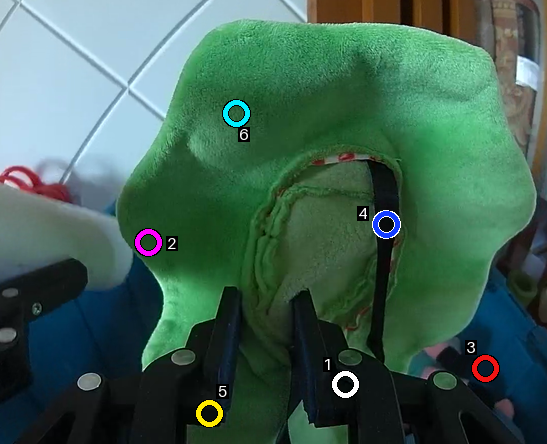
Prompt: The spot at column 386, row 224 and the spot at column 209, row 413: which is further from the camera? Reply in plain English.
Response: Comparing the spot at column 386, row 224 with the spot at column 209, row 413, the object at greater depth is the spot at column 386, row 224.

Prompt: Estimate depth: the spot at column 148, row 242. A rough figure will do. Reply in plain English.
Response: Looking through the camera, the spot at column 148, row 242 is about 134 mm away.

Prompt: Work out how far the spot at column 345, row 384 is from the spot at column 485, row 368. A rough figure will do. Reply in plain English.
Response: The segment joining the spot at column 345, row 384 and the spot at column 485, row 368 has a length of 215 mm.

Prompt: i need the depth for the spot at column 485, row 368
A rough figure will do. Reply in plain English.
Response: Measured from the camera, the spot at column 485, row 368 is 194 mm away.

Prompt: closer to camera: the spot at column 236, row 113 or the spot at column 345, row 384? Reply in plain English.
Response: When the spot at column 236, row 113 and the spot at column 345, row 384 are compared by distance to the camera, the closer is the spot at column 345, row 384.

